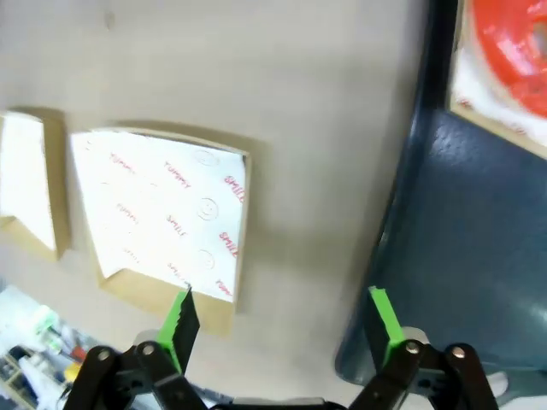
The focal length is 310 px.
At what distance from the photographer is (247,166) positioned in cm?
20.1

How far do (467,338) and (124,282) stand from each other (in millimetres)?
301

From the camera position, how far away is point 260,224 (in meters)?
0.217

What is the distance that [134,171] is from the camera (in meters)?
0.212

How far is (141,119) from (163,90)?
29 millimetres

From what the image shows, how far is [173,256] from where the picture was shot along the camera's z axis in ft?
0.806

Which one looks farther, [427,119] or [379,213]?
[379,213]

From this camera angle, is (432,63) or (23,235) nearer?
(432,63)

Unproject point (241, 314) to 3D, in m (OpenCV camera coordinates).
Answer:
(-0.028, 0.087, 0.251)

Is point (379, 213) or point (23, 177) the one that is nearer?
point (379, 213)

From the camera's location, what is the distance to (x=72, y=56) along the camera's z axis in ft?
0.673

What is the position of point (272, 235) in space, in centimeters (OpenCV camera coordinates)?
(-0.1, 1.7, 21.8)

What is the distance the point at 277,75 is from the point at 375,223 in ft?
0.376

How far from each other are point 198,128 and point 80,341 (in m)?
0.649

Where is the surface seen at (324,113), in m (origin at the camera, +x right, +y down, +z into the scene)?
(0.031, -0.060, 0.182)

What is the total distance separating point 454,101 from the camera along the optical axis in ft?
0.422

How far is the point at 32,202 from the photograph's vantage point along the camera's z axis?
26.6 centimetres

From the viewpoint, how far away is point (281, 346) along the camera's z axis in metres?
0.254

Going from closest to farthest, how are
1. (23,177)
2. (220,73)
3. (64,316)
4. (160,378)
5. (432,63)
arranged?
(160,378) < (432,63) < (220,73) < (23,177) < (64,316)

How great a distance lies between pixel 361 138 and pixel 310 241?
7.8 cm

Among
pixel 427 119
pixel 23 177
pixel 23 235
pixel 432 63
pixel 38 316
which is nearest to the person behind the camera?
pixel 432 63

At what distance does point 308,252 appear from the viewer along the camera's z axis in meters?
0.217

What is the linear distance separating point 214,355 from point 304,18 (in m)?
0.294
